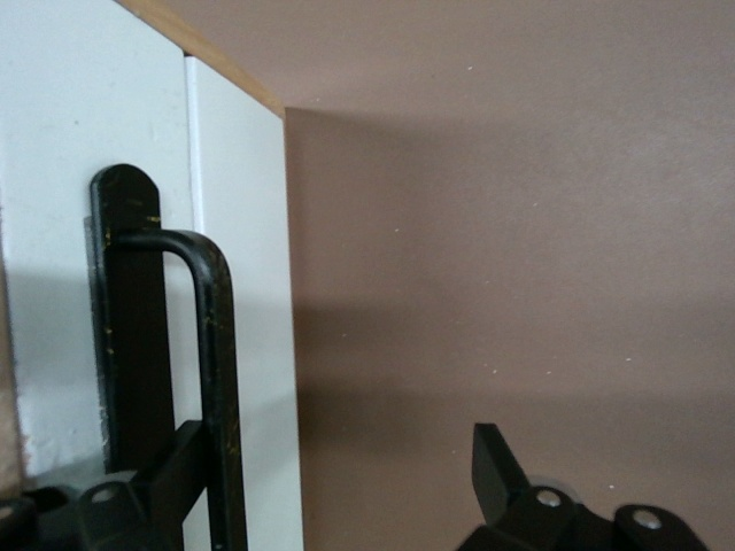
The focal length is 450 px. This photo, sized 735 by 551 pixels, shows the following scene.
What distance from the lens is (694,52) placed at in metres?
0.244

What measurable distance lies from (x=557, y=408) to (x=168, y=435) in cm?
22.1

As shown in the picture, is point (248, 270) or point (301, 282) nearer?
point (248, 270)

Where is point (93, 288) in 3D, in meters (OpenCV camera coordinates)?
(-0.084, 0.002, 0.133)

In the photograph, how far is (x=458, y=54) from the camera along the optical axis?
10.55 inches

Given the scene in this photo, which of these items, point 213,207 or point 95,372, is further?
point 213,207

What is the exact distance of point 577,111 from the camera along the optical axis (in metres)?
0.258

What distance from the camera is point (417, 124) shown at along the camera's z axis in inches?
10.87

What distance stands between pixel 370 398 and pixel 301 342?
0.196ft

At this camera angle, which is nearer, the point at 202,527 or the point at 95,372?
the point at 95,372

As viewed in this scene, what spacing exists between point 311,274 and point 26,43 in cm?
19.8

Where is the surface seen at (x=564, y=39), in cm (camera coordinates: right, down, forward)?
(11.2, -14.0, 25.6)

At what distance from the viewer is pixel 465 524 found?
290mm

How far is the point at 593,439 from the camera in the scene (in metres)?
0.270

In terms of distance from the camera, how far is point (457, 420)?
11.25 inches

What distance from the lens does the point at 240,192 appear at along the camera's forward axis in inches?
8.71

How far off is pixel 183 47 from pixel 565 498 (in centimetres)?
20.2

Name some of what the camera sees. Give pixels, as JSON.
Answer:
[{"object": "black wire handle", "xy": [213, 379]}]
